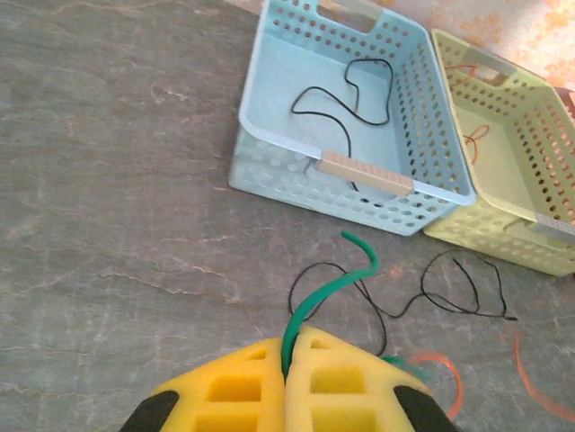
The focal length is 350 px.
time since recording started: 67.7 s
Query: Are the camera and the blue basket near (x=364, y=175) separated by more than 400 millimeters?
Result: No.
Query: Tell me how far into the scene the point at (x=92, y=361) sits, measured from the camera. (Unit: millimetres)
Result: 218 millimeters.
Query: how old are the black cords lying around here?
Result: can't tell from the photo
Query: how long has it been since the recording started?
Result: 67.7 seconds
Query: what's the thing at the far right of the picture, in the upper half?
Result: it's a pale yellow plastic basket with holes in its sides.
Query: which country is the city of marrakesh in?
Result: marrakesh is in morocco.
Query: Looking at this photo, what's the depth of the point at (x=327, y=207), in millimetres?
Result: 327 millimeters.
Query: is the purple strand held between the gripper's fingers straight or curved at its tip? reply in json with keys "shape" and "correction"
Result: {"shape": "curved", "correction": "the strand in the gripper is green, not purple"}
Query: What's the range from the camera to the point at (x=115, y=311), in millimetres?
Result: 237 millimeters.
